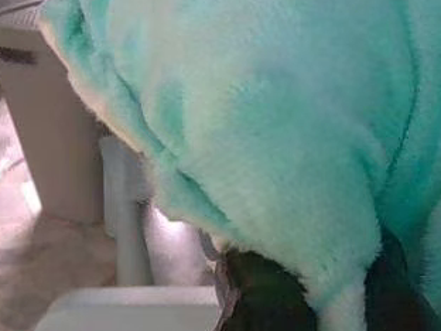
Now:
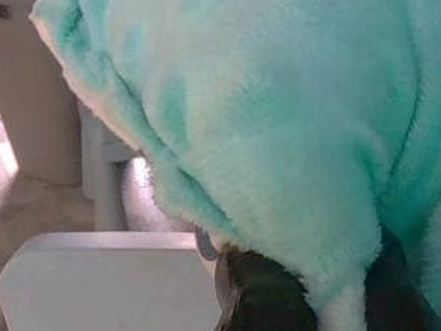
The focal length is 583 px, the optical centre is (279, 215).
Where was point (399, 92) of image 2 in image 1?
moved
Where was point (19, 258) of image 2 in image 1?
[49, 315]
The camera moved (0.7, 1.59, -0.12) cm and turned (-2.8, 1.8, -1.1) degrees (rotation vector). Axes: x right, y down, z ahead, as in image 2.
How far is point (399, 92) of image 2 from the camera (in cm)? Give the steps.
In image 1: it moved, so can't triangulate
Estimated depth ≈ 9.3 cm
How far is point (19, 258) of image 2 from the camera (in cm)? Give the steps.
In image 1: (49, 315)
Lens distortion: small
Corrected for the turn = (49, 315) rotated by (2.8, -1.8, 1.1) degrees = (28, 282)
Shift in y = 282 − 258 = 24 px
Pixels from centre = 282 − 215 = 67 px
Depth = (focal length × move down − pixels from centre × move ahead) / shift = (583 × 1.59 − 67 × (-0.12)) / 24 = (926.97 − (-8.04)) / 24 = 935.01 / 24 = 39.0 cm
